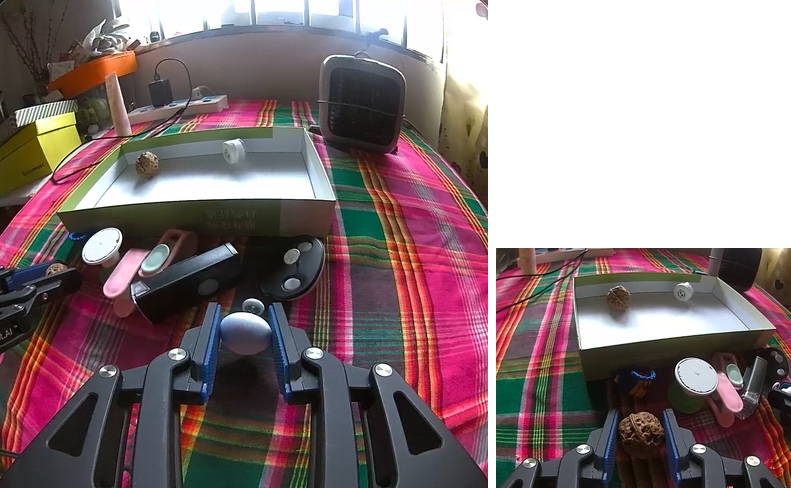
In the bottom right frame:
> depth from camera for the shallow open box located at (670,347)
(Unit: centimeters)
approximately 14.9 centimeters
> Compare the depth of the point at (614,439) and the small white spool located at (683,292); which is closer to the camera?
the point at (614,439)
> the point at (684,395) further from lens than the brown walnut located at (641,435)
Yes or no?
yes
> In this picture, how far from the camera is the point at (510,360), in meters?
approximately 0.150 meters
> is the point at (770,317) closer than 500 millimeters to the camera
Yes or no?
yes
